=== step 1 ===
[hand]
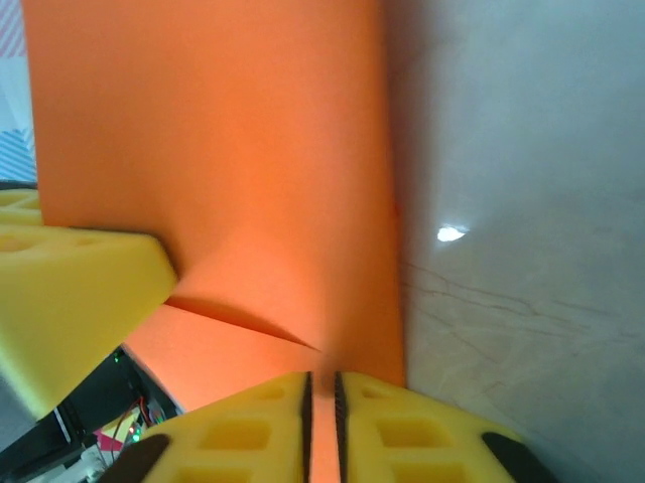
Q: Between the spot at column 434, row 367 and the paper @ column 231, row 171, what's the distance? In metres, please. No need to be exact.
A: I'd say 0.05 meters.
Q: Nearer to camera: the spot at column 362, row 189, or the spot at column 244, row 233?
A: That would be the spot at column 362, row 189.
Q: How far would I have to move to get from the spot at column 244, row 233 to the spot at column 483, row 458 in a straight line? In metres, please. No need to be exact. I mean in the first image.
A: Looks like 0.06 meters.
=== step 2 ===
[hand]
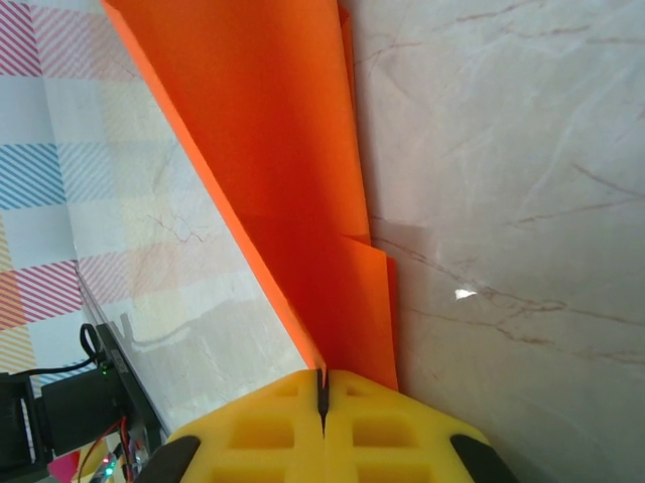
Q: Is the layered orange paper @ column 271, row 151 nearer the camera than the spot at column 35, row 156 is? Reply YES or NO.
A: YES
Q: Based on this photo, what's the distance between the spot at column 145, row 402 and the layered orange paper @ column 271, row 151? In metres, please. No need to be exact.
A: About 0.30 meters.
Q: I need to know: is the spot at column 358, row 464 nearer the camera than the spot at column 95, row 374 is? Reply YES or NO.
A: YES
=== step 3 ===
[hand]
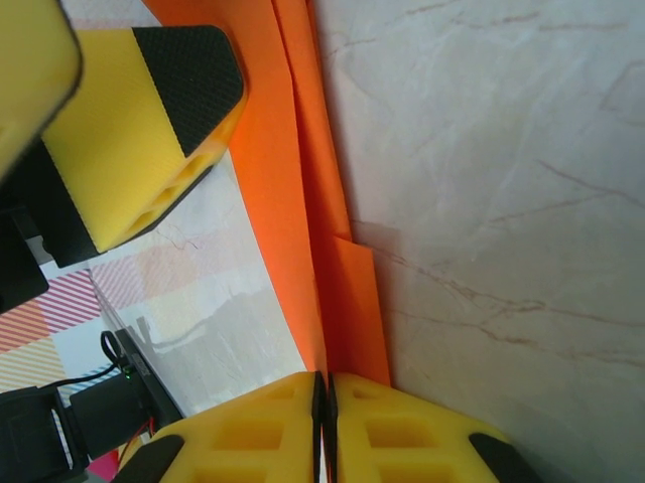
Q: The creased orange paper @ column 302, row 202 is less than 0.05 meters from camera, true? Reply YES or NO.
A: NO
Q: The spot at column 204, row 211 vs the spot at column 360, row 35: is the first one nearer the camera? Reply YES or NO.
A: NO
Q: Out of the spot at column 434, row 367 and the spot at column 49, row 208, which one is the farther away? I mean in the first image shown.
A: The spot at column 49, row 208, by depth.
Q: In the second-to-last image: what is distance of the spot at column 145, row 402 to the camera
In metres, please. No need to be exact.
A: Around 0.32 meters.
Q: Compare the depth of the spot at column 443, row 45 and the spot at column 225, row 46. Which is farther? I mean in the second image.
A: The more distant is the spot at column 225, row 46.
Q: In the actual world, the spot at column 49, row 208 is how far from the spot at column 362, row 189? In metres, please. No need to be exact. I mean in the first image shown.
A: Roughly 0.09 meters in a straight line.
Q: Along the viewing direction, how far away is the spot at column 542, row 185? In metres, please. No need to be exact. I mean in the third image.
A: Looks like 0.05 meters.
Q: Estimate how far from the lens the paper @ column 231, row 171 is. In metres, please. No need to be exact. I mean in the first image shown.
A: Its depth is about 0.08 meters.
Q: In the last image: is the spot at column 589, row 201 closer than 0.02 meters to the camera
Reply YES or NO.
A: NO
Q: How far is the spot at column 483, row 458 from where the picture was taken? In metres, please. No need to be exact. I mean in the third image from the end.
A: The camera is 0.06 meters from the spot at column 483, row 458.
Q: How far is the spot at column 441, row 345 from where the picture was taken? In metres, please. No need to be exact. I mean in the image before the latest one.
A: That's 0.07 meters.
